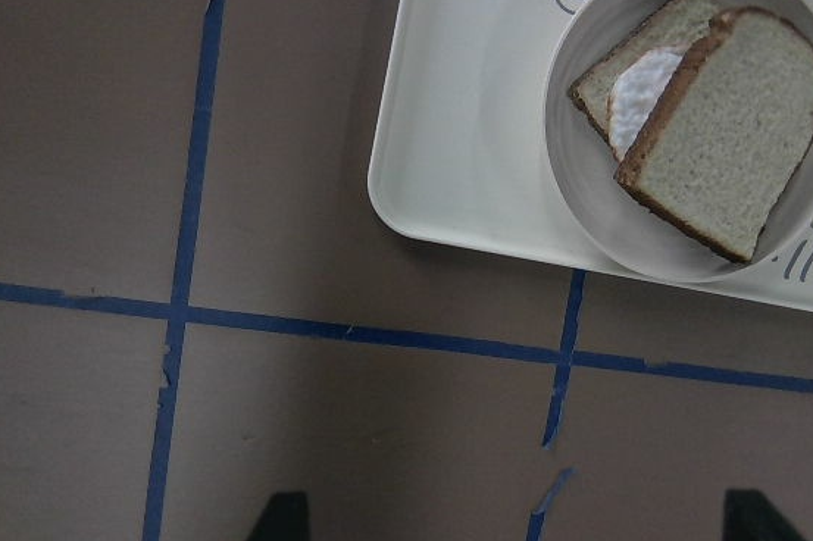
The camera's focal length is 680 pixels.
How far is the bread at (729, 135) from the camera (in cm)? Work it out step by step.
Actual size ≈ 13.3 cm
Endpoints: (677, 226), (793, 28)
Apparent size = √((793 − 677)² + (226 − 28)²) = 229 px
Distance from the camera = focal length × actual size / apparent size = 680 × 13.3 / 229 = 39.5 cm
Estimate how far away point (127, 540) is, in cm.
41.0
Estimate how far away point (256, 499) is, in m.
0.42
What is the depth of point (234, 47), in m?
0.39
